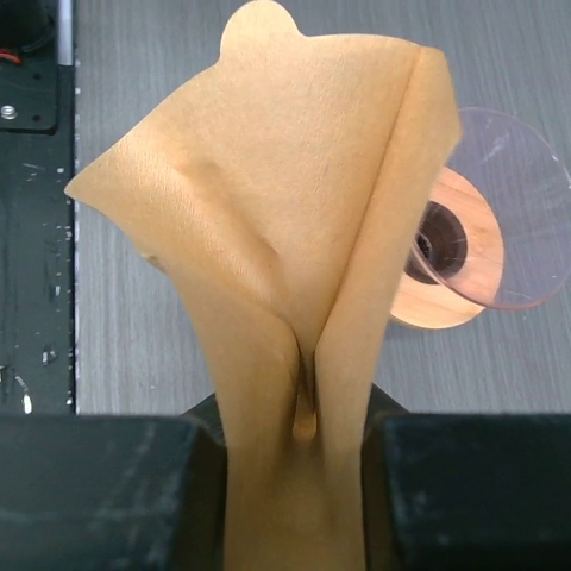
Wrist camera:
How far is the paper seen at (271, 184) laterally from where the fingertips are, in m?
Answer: Maybe 0.006 m left.
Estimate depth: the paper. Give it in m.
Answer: Somewhere near 0.105 m.
